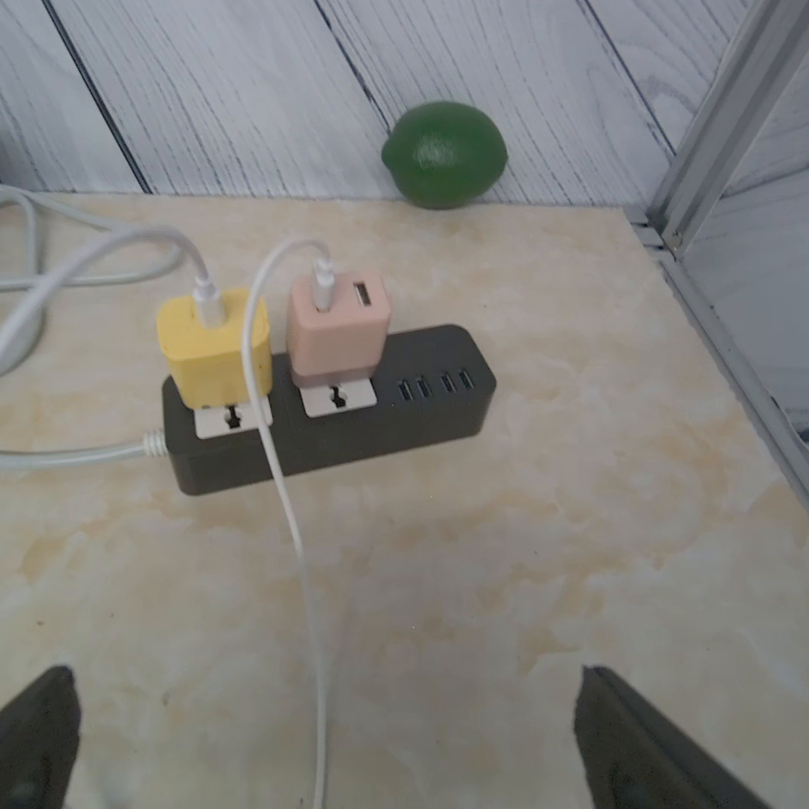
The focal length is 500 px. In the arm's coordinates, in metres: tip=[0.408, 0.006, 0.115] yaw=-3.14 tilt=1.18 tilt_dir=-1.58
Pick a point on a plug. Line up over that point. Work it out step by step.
Plug: at (336, 339)
Where the gripper would land: (339, 757)
Gap right in the picture ≈ -0.004 m
Gap up in the picture ≈ 0.121 m
Picture right, in the arm's axes = (cos(yaw), sin(yaw)) = (cos(-3.14), sin(-3.14)) = (-1.000, -0.002)
Picture up, in the arm's axes = (-sin(yaw), cos(yaw)) = (0.002, -1.000)
Move = gap right · picture right + gap up · picture up = -0.004 · (-1.000, -0.002) + 0.121 · (0.002, -1.000) = (0.004, -0.121) m
Goal = tip + move = (0.408, 0.006) + (0.004, -0.121) = (0.412, -0.115) m
Distance to move = √(0.004² + (-0.121)²) = 0.121 m
Lined up to begin with (within 0.02 m)? 0.121 ≥ 0.02, so no
